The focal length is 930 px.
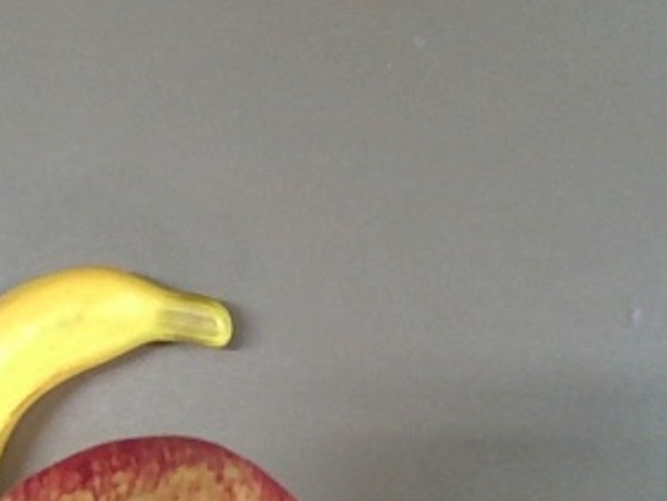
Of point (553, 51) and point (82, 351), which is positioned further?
point (553, 51)

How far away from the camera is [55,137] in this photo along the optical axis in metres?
0.352

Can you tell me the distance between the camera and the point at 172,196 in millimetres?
351

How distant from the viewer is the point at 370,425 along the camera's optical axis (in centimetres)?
34.1

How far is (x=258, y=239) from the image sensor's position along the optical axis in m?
0.350

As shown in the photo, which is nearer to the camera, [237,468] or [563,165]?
[237,468]

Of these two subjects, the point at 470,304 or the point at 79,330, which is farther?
the point at 470,304

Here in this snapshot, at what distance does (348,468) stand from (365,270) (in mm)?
73

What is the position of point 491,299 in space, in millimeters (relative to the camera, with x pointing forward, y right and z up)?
(351, 57, -19)

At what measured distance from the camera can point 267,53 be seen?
362 mm

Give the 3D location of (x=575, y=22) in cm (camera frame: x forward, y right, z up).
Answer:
(37.0, 8.7, 8.2)

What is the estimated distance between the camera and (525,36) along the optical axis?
1.207ft

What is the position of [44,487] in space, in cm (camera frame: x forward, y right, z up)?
(13.1, -4.3, -3.5)

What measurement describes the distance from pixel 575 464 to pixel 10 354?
0.675 feet

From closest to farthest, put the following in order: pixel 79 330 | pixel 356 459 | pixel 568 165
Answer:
pixel 79 330, pixel 356 459, pixel 568 165

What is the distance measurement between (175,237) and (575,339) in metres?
0.152

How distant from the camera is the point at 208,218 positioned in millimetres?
350

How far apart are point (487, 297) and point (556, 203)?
0.139ft

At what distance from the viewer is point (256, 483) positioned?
0.139m

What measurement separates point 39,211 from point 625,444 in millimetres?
234

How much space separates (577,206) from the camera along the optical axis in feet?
1.176

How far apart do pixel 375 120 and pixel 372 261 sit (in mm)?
53

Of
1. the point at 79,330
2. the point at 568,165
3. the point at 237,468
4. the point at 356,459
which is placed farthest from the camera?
the point at 568,165
